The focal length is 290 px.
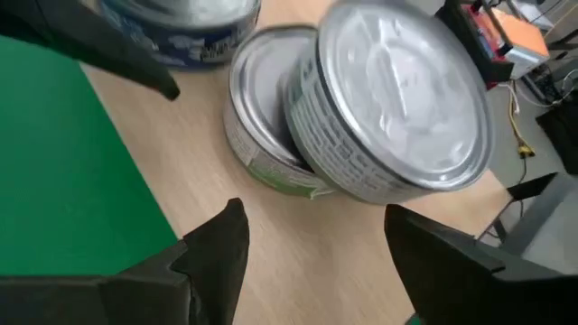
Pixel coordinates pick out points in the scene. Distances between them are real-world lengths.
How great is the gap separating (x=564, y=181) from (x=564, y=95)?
2726 millimetres

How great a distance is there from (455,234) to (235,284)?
0.06 metres

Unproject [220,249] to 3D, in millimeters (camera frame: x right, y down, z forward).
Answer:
(-19, 22, 77)

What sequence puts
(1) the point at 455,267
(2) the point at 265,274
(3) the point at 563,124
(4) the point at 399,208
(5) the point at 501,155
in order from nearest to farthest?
(1) the point at 455,267, (4) the point at 399,208, (2) the point at 265,274, (5) the point at 501,155, (3) the point at 563,124

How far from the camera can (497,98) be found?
6.414ft

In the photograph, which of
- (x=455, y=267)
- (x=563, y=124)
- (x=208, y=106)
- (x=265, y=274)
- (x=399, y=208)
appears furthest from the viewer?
(x=563, y=124)

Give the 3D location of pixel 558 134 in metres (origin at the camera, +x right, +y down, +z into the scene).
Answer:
(1.791, -0.207, 1.951)

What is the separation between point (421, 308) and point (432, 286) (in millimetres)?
11

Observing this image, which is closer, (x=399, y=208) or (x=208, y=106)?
(x=399, y=208)

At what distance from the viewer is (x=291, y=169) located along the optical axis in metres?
0.13

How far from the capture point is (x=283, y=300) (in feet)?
0.43

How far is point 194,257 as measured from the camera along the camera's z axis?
2.60 inches

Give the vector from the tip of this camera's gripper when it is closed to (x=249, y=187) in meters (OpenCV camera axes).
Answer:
(-0.031, -0.007, 0.035)

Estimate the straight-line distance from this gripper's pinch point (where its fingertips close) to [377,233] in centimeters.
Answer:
6.1

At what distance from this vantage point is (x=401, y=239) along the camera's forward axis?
3.65 inches

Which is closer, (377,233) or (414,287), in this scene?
(414,287)

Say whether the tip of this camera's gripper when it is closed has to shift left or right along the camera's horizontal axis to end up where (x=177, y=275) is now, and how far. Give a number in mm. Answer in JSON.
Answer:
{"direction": "left", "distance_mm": 34}

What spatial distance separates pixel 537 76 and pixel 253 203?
2.85 meters

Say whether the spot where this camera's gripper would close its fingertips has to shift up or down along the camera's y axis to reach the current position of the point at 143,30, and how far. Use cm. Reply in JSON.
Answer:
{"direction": "up", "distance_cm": 8.1}

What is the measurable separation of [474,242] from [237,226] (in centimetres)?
6.4

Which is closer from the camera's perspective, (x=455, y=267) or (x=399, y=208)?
(x=455, y=267)

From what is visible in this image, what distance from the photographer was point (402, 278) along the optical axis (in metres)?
0.09

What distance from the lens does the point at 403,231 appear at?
0.09 m

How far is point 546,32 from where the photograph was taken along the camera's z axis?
218.0 cm

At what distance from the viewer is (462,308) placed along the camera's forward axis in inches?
2.56

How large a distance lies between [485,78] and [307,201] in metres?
1.67

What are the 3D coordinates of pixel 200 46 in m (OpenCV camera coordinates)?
(-0.045, -0.059, 0.145)
